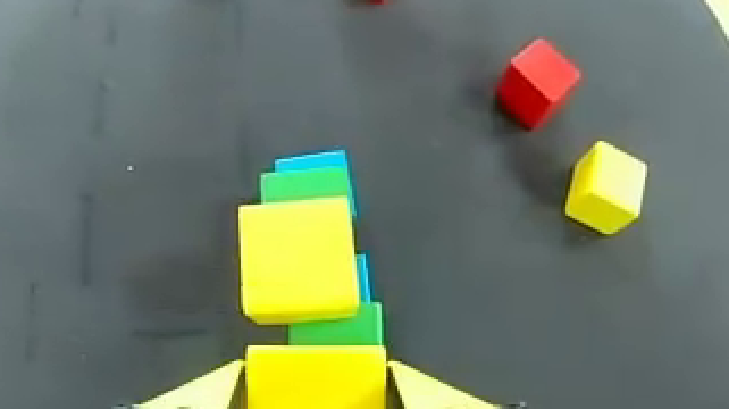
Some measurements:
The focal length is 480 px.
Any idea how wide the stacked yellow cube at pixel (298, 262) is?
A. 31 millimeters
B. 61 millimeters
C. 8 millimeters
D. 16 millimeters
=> A.
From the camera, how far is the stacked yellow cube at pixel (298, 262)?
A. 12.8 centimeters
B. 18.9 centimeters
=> A.
